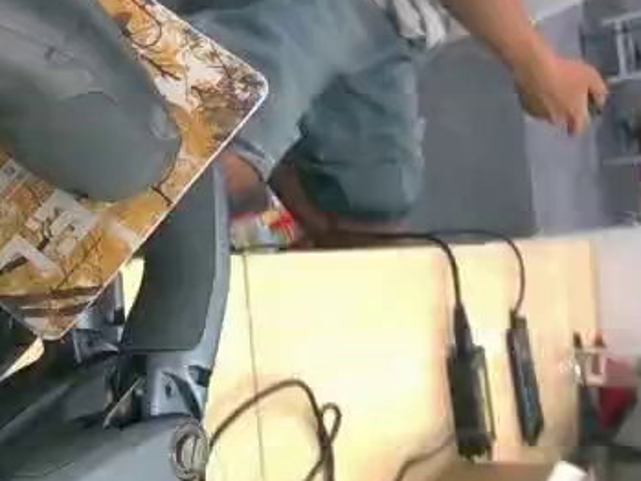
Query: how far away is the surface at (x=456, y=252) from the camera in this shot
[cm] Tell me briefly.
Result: Looks like 90.8 centimetres.
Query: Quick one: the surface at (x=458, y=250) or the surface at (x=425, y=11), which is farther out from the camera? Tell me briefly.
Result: The surface at (x=425, y=11) is deeper.
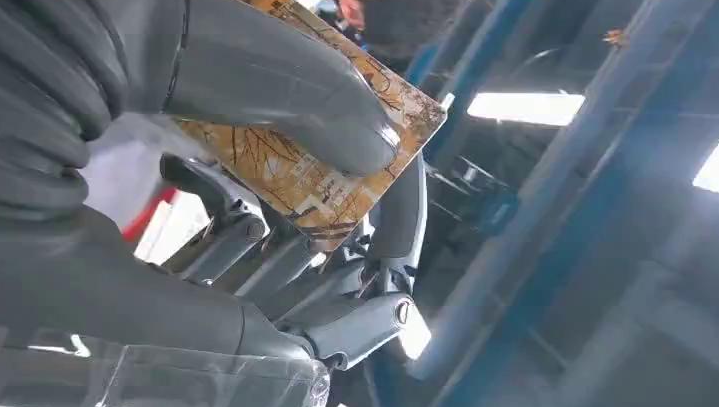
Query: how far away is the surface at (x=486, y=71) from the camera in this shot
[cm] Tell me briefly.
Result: Looks like 393.0 centimetres.
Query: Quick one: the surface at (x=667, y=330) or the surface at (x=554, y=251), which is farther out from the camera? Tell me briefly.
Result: The surface at (x=554, y=251) is deeper.
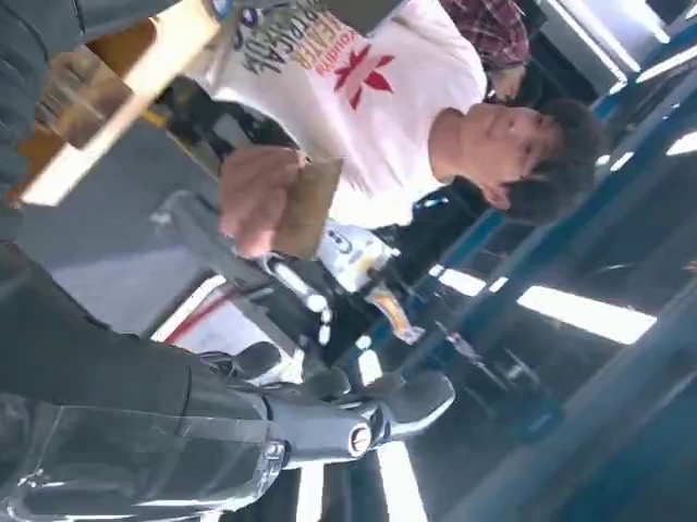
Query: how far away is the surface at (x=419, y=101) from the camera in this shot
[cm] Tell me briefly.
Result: Looks like 95.8 centimetres.
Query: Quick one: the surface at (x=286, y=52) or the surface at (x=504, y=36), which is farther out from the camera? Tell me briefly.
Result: The surface at (x=504, y=36) is deeper.
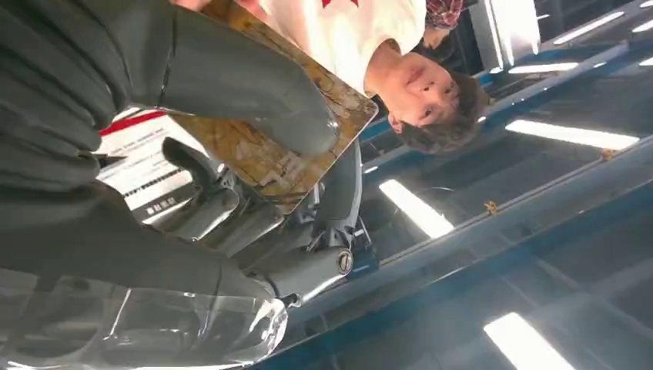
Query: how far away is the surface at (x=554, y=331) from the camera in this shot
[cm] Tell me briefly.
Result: Looks like 193.6 centimetres.
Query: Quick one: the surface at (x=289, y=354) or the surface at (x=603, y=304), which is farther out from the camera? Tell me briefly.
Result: The surface at (x=289, y=354) is deeper.
